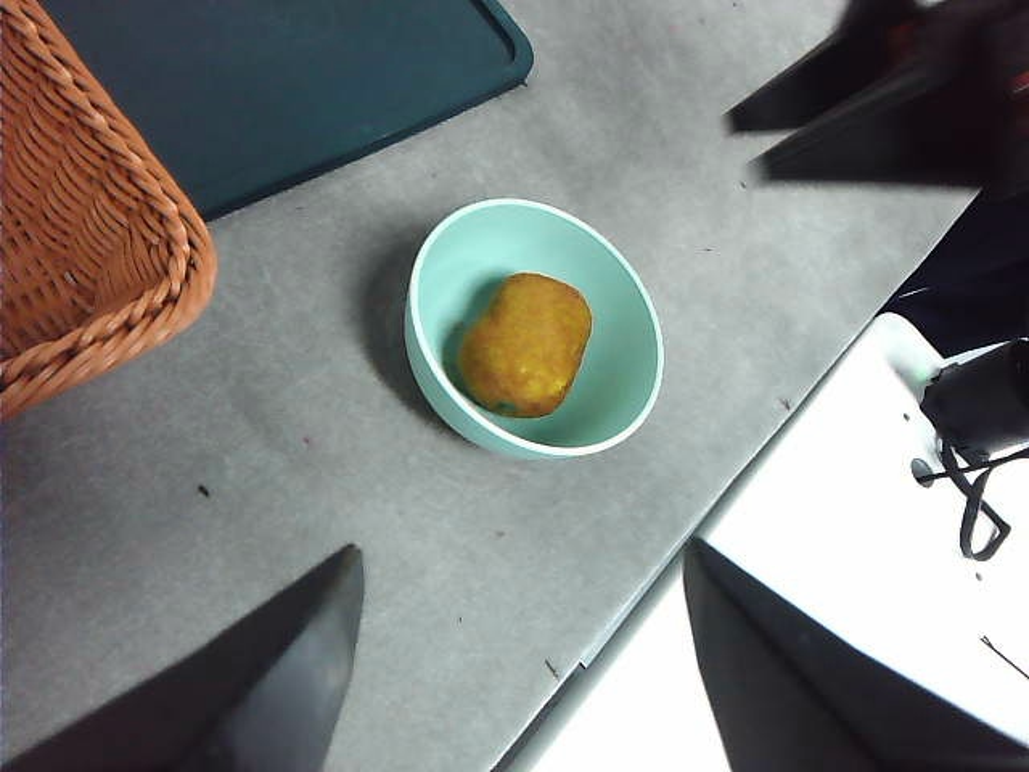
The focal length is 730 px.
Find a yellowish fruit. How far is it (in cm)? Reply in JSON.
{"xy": [526, 341], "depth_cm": 31.4}
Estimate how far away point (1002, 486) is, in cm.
49.2
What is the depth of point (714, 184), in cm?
48.6
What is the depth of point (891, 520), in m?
0.43
